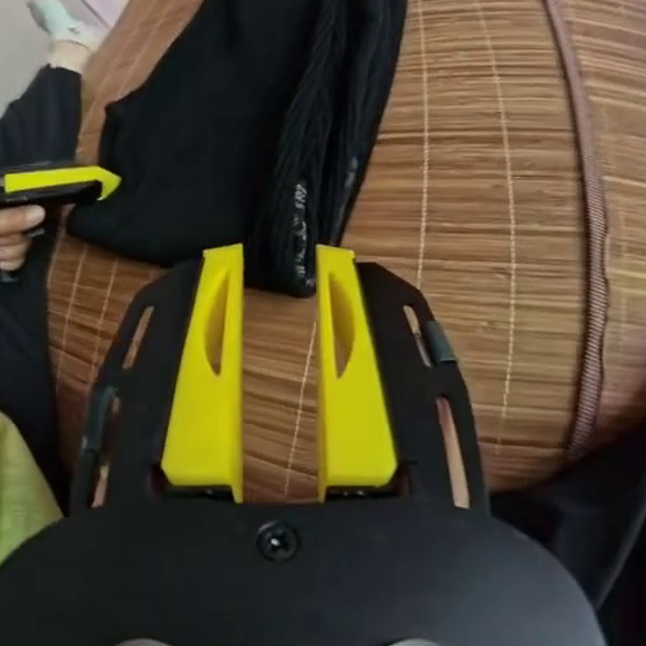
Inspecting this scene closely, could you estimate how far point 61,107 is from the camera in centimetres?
48.6

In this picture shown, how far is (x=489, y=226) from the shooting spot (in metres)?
0.260

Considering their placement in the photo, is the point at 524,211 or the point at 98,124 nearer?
the point at 524,211

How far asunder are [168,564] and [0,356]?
19.20 inches

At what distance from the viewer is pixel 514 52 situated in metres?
0.268

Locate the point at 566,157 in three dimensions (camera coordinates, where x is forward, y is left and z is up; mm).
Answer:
(244, -204, 127)

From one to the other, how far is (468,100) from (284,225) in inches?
8.19

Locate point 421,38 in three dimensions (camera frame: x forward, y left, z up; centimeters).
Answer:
(30.4, -11.3, 29.4)

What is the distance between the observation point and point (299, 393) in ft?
0.946

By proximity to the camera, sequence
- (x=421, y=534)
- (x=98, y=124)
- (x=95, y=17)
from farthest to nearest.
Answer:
(x=95, y=17) → (x=98, y=124) → (x=421, y=534)

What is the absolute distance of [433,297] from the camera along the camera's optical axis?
0.268 metres

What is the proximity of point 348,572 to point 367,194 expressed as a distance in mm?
292

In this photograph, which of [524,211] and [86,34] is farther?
[86,34]

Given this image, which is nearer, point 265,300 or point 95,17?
point 265,300

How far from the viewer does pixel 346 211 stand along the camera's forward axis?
29.2 centimetres

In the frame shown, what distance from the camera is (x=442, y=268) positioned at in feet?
0.882

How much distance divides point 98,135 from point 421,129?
1.652 ft

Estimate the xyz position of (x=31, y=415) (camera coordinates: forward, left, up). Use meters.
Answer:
(0.369, 0.364, -0.132)

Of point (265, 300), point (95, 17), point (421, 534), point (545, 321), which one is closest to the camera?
point (421, 534)

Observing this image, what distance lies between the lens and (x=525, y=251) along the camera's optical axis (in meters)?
0.249

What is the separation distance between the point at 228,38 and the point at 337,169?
0.844 ft

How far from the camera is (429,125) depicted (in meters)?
0.289

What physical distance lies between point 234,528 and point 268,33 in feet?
1.479
